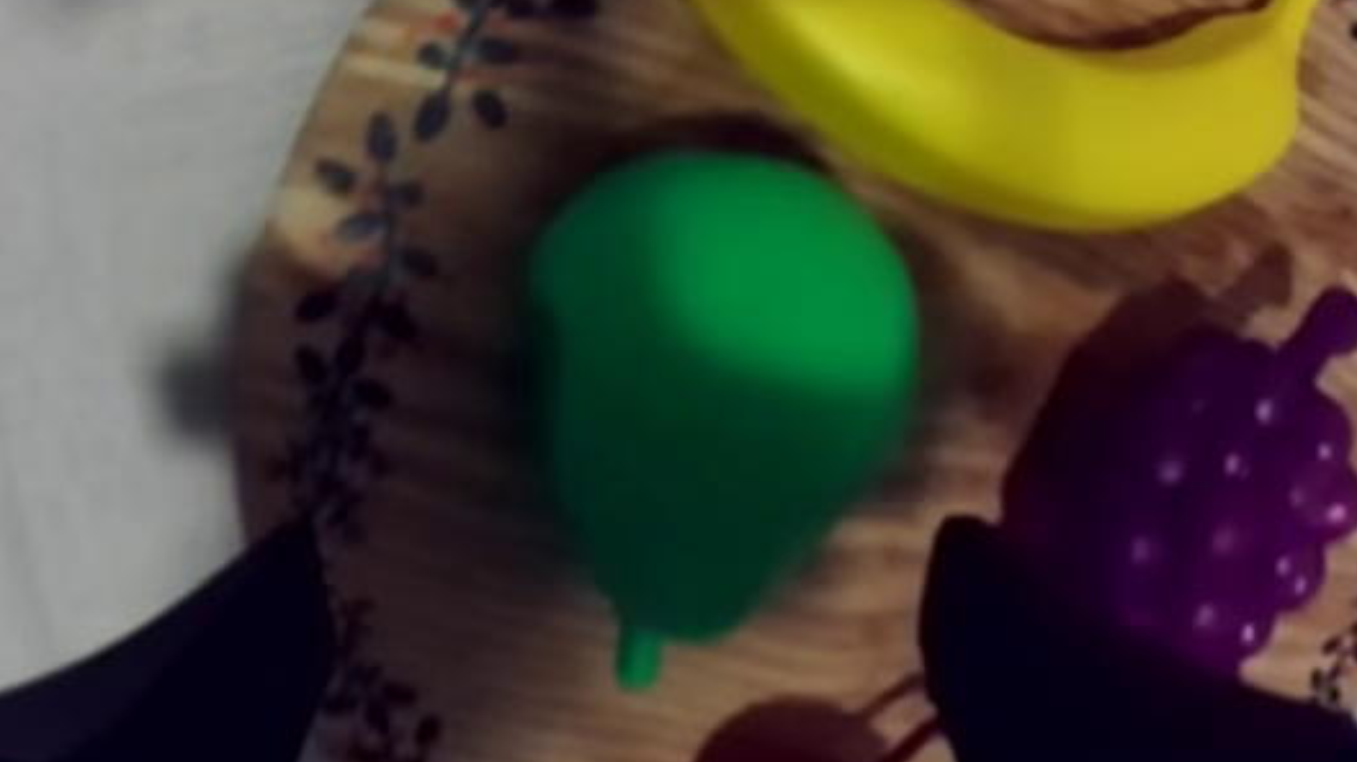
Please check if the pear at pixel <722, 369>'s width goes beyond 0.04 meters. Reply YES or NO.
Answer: YES
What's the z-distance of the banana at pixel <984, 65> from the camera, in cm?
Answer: 14.5 centimeters
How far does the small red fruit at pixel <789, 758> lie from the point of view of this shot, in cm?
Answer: 20.2 centimeters
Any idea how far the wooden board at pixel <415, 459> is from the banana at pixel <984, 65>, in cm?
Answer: 11.8 centimeters
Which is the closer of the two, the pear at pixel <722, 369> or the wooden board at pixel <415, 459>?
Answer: the pear
